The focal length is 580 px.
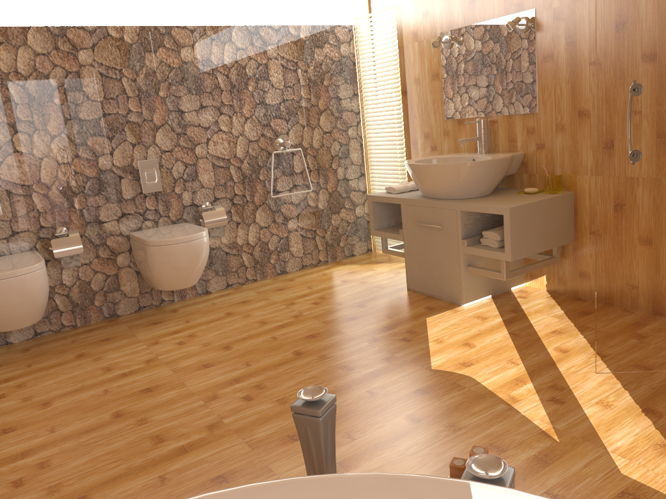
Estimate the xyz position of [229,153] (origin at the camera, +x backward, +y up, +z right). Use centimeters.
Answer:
(-381, 63, -69)

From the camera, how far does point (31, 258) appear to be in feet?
9.86

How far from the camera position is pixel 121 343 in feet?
10.2

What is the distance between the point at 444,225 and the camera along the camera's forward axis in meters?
3.13

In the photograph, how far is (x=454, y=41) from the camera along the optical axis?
11.3ft

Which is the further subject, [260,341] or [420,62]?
[420,62]

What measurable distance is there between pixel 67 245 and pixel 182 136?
0.96m

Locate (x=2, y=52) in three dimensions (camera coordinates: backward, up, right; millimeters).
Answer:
(-3049, 1040, -1745)

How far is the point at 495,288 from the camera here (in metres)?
3.25

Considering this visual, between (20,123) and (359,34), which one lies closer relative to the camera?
(20,123)

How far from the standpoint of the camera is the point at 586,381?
2185mm

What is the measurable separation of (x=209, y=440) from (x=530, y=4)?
2605 mm

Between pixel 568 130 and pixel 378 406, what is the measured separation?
1762 millimetres

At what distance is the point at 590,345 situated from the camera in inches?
98.2

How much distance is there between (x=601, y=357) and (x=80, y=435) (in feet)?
6.52

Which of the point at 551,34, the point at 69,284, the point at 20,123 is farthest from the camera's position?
the point at 69,284

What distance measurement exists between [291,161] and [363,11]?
4.10ft

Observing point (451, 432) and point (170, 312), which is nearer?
point (451, 432)

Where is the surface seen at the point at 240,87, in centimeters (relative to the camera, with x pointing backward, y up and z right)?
(-379, 107, -60)

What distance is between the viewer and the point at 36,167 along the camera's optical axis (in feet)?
10.5

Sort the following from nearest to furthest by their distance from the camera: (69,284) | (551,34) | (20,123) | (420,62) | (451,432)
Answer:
1. (451,432)
2. (551,34)
3. (20,123)
4. (69,284)
5. (420,62)

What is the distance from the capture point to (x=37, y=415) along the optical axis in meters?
2.37

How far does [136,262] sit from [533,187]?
2368 millimetres
